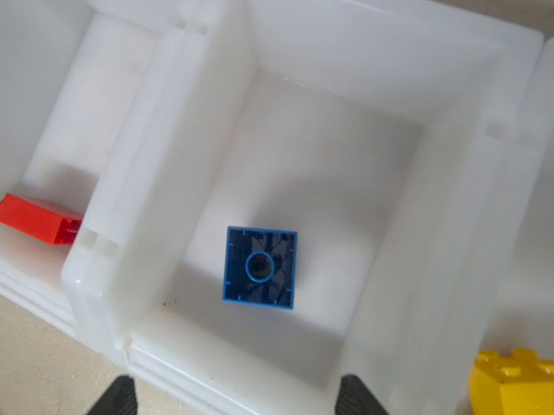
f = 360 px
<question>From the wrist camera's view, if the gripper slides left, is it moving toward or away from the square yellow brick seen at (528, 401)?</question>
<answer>away from</answer>
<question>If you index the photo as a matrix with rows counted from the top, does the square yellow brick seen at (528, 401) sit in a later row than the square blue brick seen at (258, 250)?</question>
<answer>yes</answer>
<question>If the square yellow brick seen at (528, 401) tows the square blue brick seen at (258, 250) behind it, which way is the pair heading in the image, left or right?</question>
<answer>right</answer>
